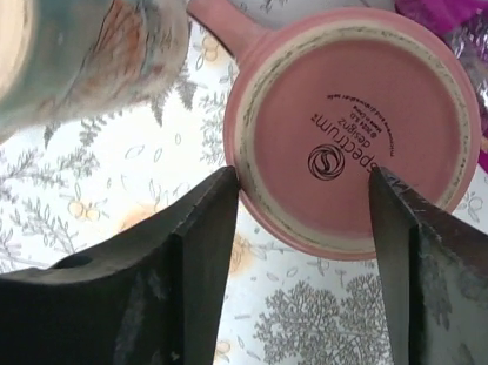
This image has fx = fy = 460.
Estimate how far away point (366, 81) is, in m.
0.144
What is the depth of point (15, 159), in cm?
26.2
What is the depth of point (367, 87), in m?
0.145
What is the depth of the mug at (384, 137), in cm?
14.4
